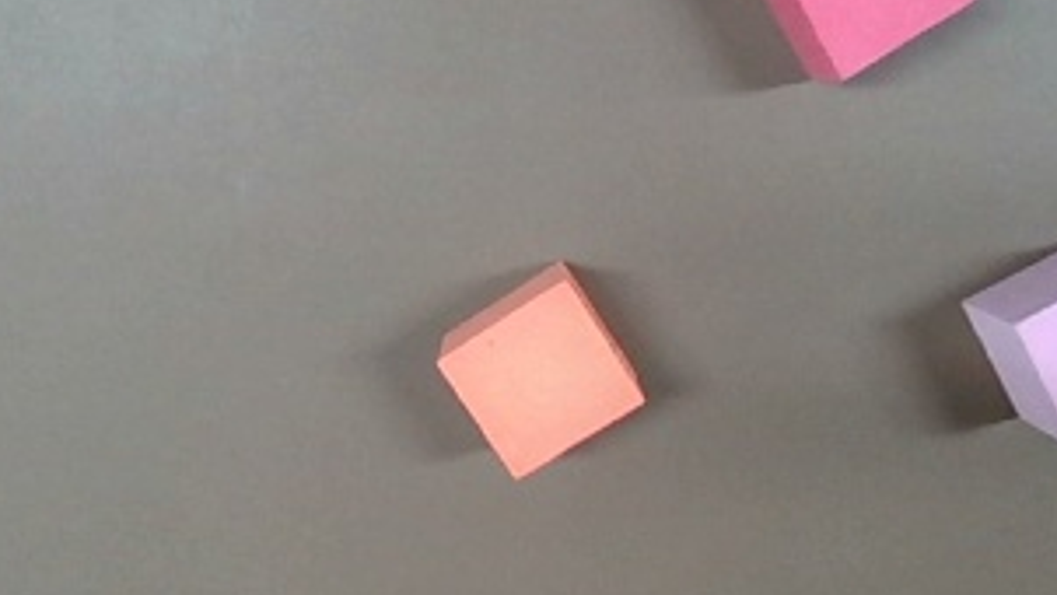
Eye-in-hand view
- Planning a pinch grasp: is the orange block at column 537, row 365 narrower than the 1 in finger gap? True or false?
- False.
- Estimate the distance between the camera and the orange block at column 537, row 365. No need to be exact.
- 21 in.
